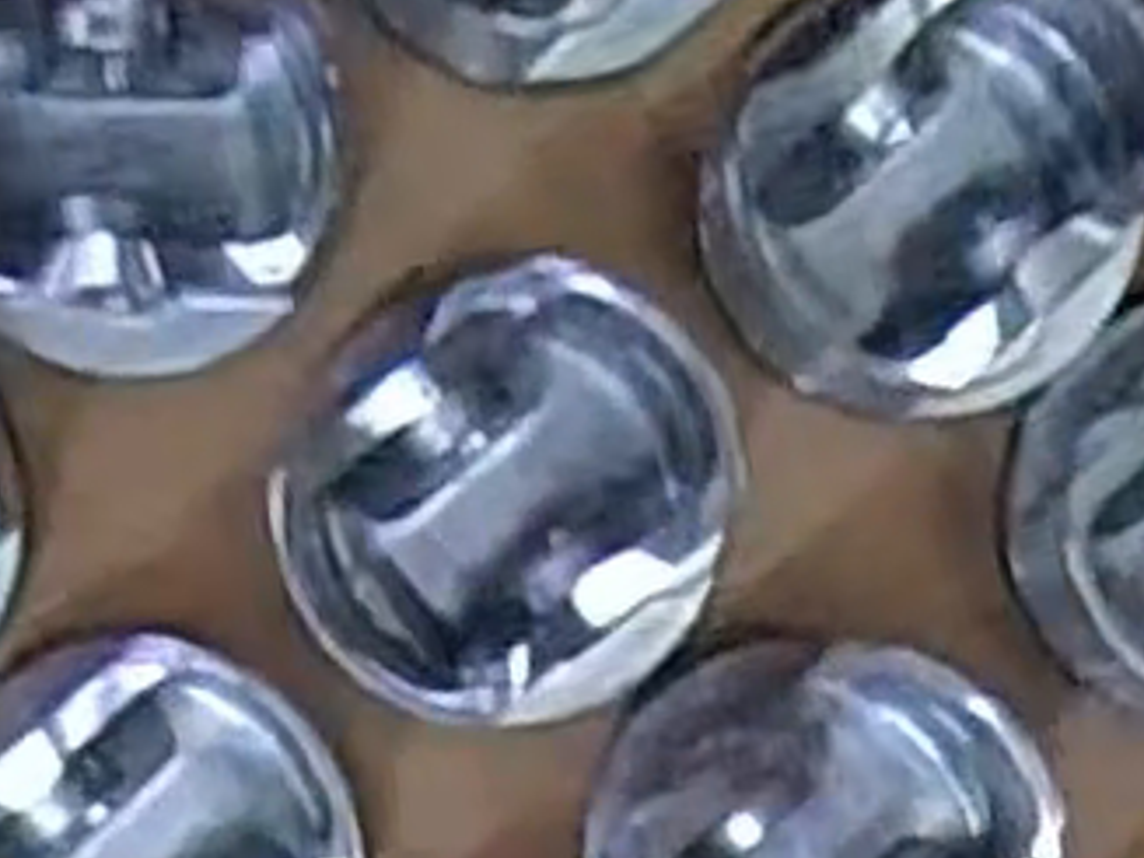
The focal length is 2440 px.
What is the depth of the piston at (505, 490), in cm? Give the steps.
Endpoints: (268, 490), (739, 490)
Real span: about 10.0 cm
Apparent span = 739 - 268 = 471 px
Depth = focal length * real span / apparent span = 2440 * 10.0 / 471 = 51.8 cm
